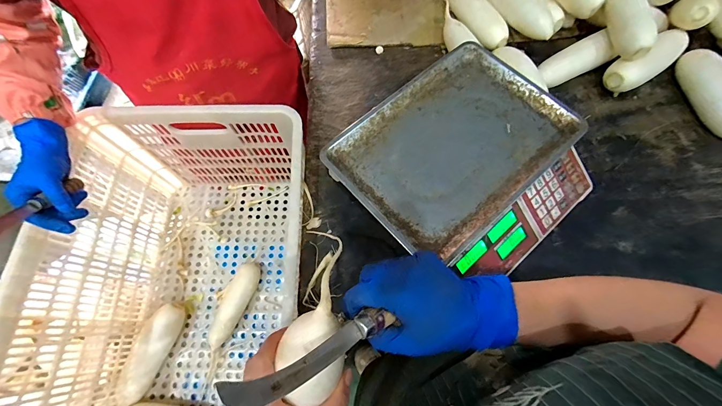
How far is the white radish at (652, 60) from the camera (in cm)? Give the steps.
Edge pixels: (605, 88), (688, 35)
Real size ≈ 18.3 cm
Size in the image = √((688 − 605)² + (88 − 35)²) = 98 px
Focal length ≈ 320 px
Distance = focal length × real size ÷ size in the image = 320 × 18.3 ÷ 98 = 59.8 cm
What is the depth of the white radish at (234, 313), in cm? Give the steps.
Edge pixels: (259, 263), (210, 353)
Real size ≈ 22.7 cm
Size in the image = √((259 − 210)² + (353 − 263)²) = 102 px
Distance = focal length × real size ÷ size in the image = 320 × 22.7 ÷ 102 = 71.2 cm
